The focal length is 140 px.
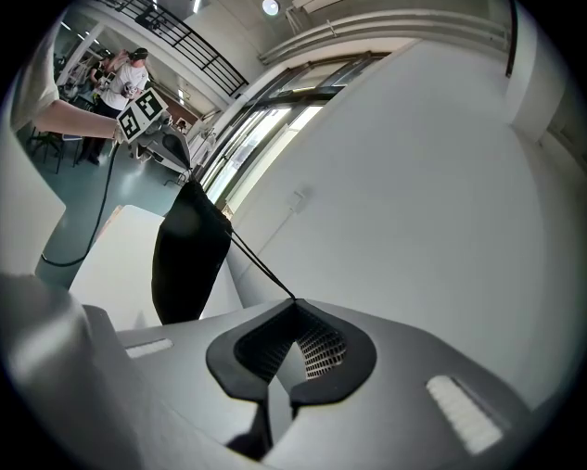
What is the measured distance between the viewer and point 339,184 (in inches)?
23.39

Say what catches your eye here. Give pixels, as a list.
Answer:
- bag [186, 252]

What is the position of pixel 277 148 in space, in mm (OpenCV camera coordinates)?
(-197, -1078, 1564)

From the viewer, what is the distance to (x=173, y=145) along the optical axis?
0.23 m

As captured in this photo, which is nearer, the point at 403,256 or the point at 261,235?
the point at 403,256

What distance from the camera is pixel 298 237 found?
636 mm

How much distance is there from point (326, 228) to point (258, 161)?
1.59m

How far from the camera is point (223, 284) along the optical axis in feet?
1.97

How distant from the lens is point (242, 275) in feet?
2.46

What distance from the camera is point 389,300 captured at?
1.260 feet

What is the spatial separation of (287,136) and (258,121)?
3.688ft

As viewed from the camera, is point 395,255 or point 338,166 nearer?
point 395,255

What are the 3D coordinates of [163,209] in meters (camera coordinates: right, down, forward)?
(-2.503, -0.485, 2.080)

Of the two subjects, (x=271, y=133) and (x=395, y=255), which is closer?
(x=395, y=255)

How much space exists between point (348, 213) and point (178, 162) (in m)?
0.57

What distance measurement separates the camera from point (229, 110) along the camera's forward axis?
3057mm

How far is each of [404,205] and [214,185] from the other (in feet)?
8.68

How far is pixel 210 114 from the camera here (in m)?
3.52
